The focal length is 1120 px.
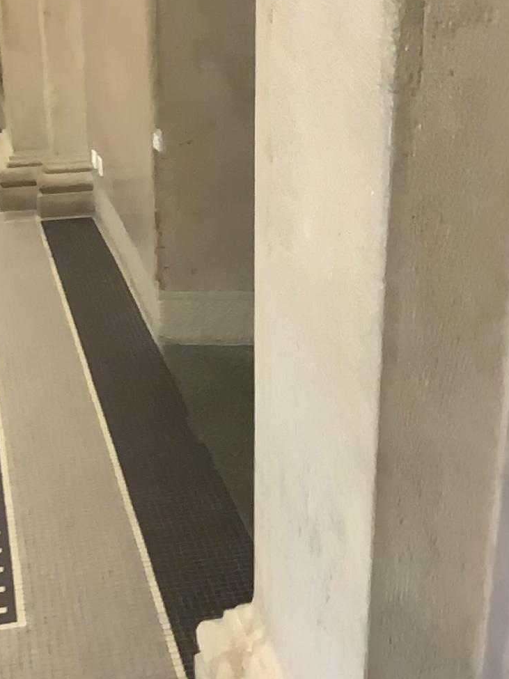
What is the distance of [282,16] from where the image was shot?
4.88ft

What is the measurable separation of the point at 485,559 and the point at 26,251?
3681 millimetres

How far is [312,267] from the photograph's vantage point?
1.50m

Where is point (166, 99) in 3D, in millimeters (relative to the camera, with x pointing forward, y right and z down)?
(3606, -284, -780)

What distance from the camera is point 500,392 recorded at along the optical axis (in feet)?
4.42

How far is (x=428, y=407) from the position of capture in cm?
134

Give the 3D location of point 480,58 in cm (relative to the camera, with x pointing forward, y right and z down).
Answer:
(119, 24, -30)

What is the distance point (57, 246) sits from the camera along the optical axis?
4.89m

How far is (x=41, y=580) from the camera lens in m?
2.56

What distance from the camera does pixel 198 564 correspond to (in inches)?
103

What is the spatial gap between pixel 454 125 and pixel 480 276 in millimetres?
181

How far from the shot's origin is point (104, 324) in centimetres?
399

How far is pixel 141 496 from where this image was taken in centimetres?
289

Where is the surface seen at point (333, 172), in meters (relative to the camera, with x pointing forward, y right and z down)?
(1.38, 0.10, -0.21)

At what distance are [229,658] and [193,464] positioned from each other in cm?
112
